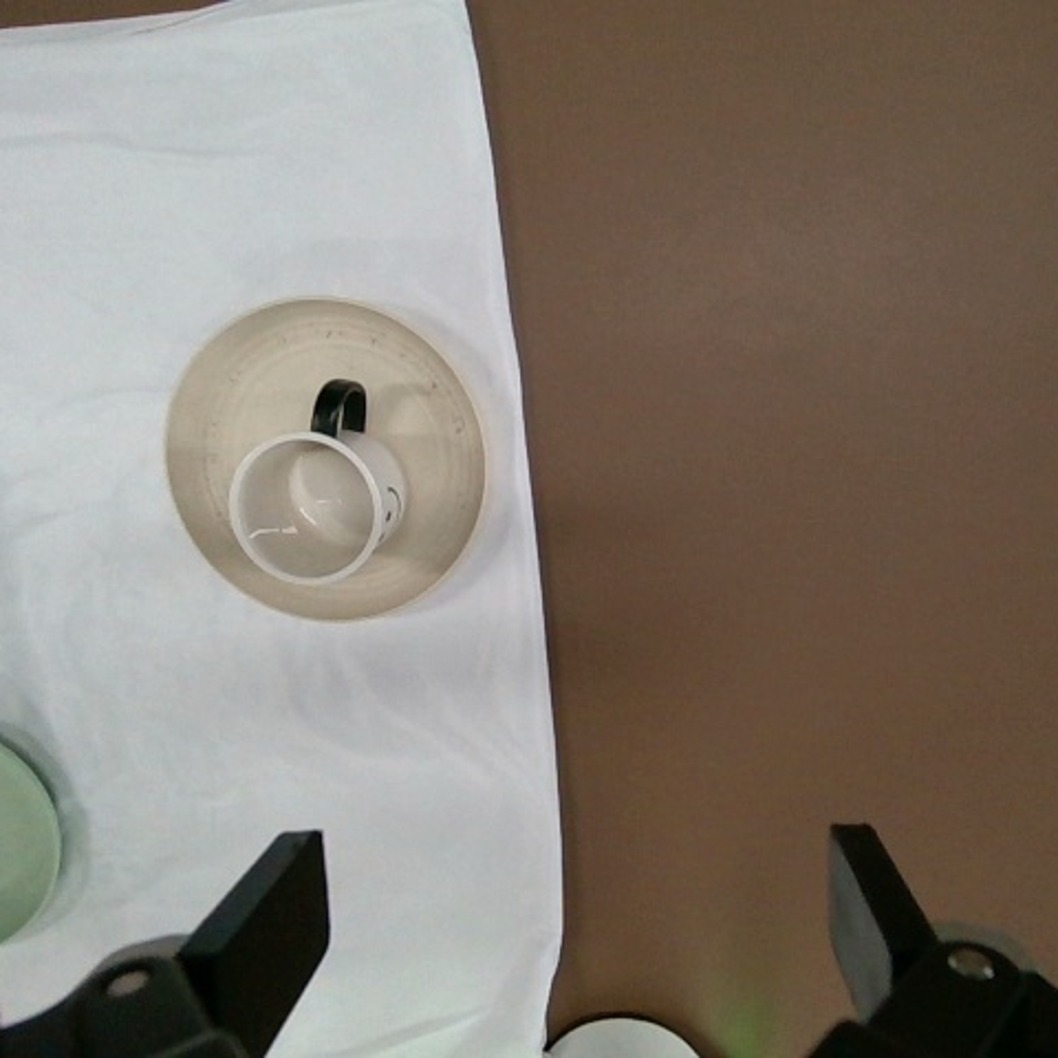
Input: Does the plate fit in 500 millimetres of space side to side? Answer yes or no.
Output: Yes
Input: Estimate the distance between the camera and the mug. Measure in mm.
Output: Roughly 598 millimetres
